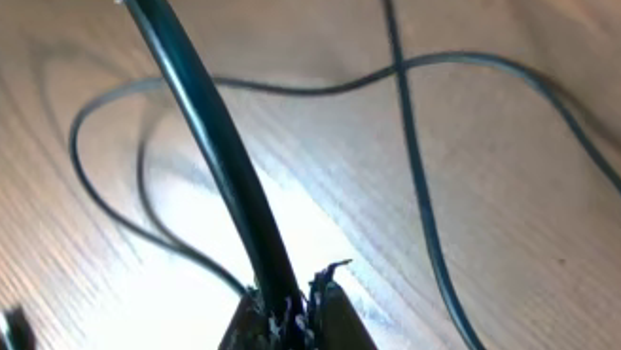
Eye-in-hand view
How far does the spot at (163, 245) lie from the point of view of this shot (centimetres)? 37.9
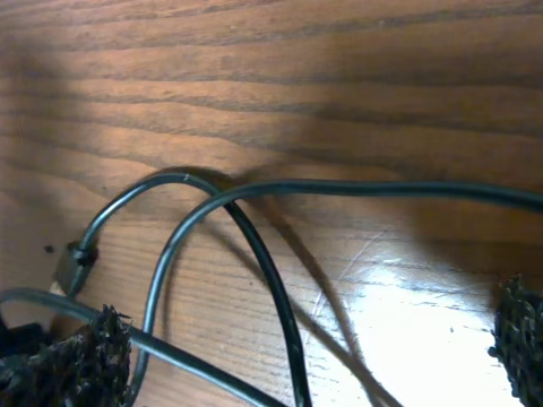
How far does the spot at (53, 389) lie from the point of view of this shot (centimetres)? 7.6
